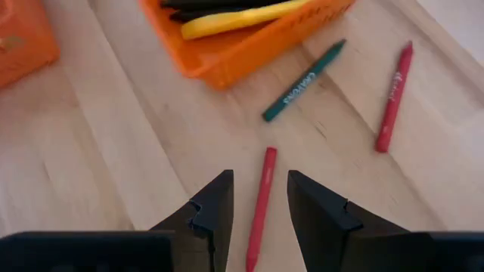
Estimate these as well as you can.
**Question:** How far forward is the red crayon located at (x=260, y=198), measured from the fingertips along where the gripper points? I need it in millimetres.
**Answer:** 50

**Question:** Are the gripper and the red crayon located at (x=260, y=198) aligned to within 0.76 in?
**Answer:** No

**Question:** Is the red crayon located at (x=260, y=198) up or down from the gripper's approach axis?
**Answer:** down

